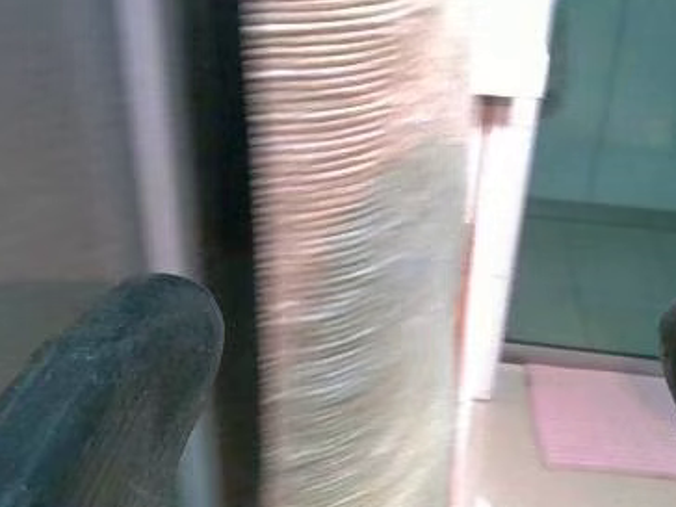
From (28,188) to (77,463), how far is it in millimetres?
67

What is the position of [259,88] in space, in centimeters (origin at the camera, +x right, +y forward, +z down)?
(-1.1, 10.8, -2.3)

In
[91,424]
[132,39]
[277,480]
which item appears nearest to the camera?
[91,424]

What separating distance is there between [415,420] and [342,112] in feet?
0.241

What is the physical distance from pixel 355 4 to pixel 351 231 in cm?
3.5

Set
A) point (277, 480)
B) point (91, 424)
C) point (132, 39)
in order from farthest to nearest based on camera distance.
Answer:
point (277, 480) → point (132, 39) → point (91, 424)

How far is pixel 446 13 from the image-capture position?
0.431 feet

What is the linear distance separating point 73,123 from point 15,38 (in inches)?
0.54

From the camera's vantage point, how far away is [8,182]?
0.390ft

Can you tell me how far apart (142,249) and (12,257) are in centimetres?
2.3

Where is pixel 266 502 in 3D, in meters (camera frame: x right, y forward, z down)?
(-0.013, 0.144, 0.047)

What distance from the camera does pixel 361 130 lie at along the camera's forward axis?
11.8cm

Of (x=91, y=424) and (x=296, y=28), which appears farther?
(x=296, y=28)

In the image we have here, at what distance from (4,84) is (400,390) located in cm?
8.9

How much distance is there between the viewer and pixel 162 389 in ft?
0.269

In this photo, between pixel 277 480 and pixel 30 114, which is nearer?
pixel 30 114

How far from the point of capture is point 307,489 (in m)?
0.144

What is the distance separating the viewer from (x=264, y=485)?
0.142 m

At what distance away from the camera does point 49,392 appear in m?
0.068

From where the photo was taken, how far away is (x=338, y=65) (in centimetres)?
11.1

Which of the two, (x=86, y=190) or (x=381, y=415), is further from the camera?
(x=381, y=415)

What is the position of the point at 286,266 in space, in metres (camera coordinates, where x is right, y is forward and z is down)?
(-0.008, 0.120, 0.002)

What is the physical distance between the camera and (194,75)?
0.348 feet
